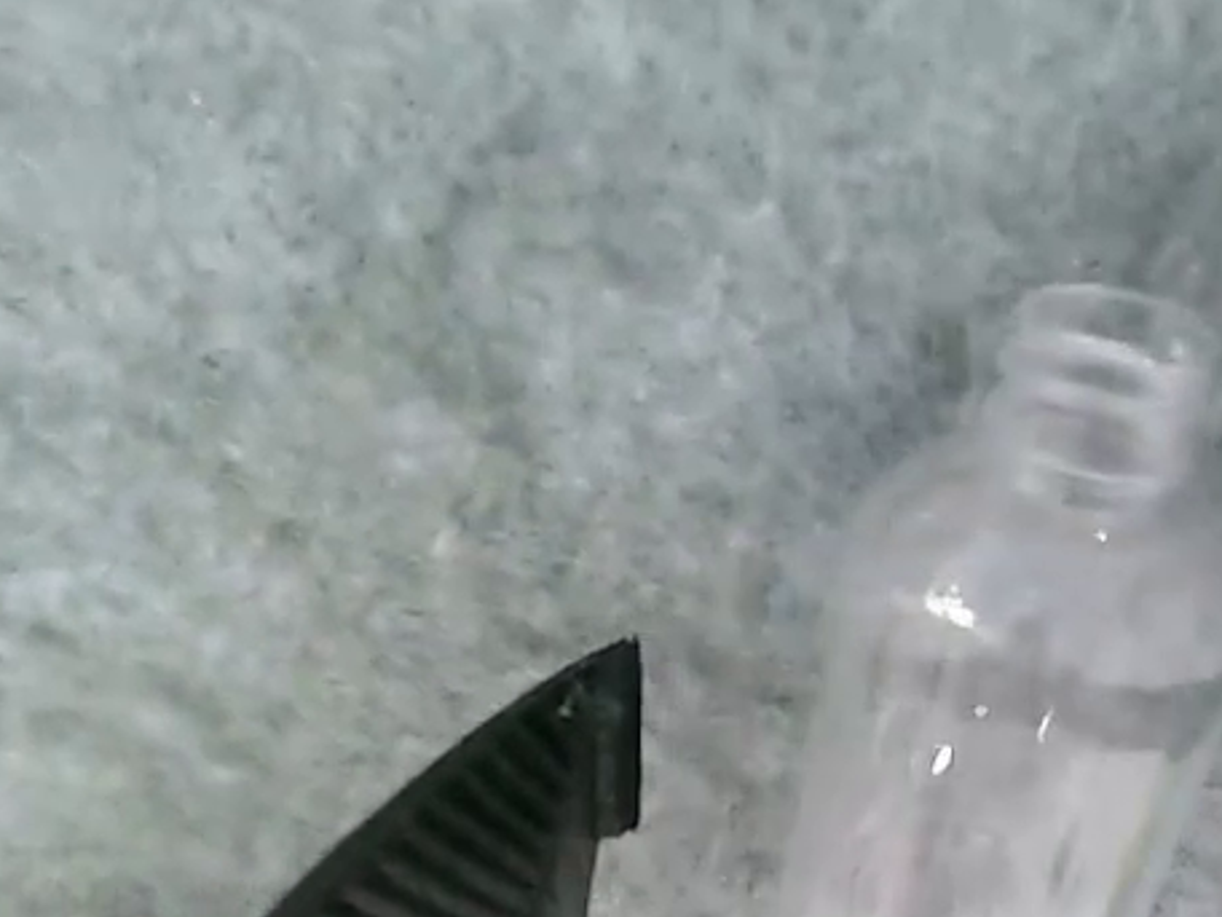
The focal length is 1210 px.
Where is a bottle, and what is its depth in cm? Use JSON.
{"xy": [1041, 612], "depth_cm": 13.6}
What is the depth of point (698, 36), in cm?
12.1
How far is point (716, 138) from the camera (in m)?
0.126
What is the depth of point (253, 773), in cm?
18.0
